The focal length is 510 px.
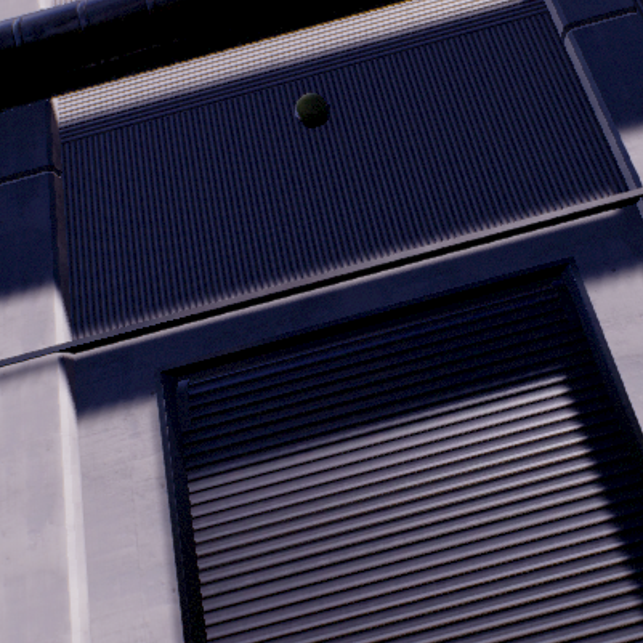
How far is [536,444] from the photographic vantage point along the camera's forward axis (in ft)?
18.2

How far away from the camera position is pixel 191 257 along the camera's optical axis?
21.9 feet

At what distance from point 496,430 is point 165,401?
3.80m

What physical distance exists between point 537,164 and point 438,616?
5258 mm

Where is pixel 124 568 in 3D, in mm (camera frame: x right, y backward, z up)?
(-2037, -5922, -2599)

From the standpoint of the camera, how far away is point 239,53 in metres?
7.33

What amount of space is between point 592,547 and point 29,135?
340 inches

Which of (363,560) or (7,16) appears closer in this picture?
(363,560)

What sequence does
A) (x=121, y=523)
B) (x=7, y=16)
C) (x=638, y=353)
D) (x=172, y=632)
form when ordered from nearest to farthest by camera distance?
(x=638, y=353) → (x=172, y=632) → (x=121, y=523) → (x=7, y=16)

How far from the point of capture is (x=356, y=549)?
18.8ft

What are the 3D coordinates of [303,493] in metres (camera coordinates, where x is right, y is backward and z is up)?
(-0.16, -5.98, -1.92)

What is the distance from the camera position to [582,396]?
5.55m

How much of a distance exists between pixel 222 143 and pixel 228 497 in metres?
4.49

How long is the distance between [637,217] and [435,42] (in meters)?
3.59

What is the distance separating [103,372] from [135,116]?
3579mm

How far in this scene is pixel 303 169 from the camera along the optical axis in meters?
6.66

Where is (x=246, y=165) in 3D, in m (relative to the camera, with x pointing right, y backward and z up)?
(-0.96, -6.85, 2.07)

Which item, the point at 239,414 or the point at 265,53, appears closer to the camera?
the point at 239,414

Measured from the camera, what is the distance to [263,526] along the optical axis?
19.7 feet

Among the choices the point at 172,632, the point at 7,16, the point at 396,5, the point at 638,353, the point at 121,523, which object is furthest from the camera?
the point at 7,16

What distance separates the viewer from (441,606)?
5398 mm

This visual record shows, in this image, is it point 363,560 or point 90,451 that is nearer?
point 363,560

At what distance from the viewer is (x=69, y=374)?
257 inches
